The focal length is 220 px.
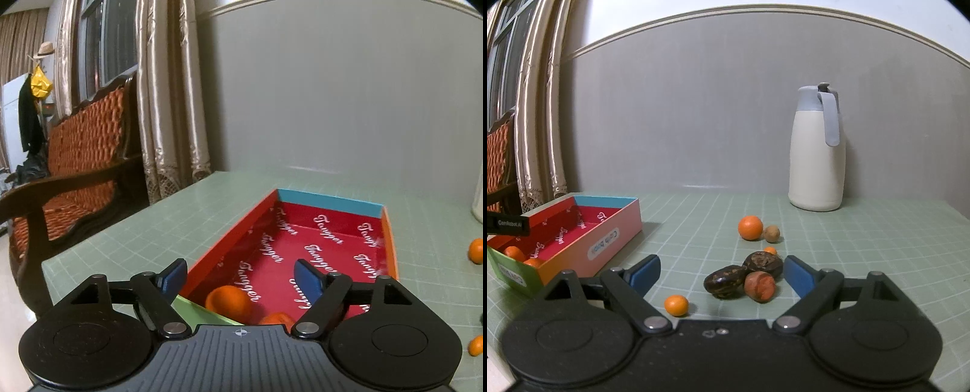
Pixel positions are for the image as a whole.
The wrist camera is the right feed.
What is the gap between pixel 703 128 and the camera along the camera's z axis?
592 mm

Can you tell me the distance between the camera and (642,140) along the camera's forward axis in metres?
0.637

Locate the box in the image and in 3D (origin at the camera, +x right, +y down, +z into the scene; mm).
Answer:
[614,235], at (-160, 46, 299)

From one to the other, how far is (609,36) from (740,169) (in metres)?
0.678

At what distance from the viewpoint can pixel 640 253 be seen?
316 millimetres

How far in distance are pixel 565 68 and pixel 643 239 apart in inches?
32.38

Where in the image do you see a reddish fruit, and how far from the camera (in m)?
(759, 286), 0.206 m

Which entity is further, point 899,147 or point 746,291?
point 899,147

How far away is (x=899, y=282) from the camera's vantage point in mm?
207

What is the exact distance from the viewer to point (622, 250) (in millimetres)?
319

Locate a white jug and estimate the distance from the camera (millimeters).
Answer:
(817,154), 421 millimeters

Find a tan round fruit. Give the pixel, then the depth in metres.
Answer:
(771,233), 0.331 metres

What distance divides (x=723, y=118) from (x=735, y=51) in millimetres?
202

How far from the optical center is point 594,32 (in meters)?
0.569

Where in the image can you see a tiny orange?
[770, 250]

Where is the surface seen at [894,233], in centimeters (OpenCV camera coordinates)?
(32.2, 5.6, 33.1)

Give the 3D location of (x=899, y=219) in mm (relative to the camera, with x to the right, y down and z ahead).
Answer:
(397, 33, 394)

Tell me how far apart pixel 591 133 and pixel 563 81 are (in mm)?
301

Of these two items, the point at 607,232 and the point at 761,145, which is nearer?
the point at 607,232

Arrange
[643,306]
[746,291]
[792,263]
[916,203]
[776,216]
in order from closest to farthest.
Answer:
[643,306] < [792,263] < [746,291] < [776,216] < [916,203]

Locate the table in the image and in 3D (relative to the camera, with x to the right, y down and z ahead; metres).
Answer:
[863, 241], at (0.235, 0.062, 0.320)

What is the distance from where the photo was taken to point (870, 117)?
0.486 m

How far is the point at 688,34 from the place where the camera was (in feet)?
1.694
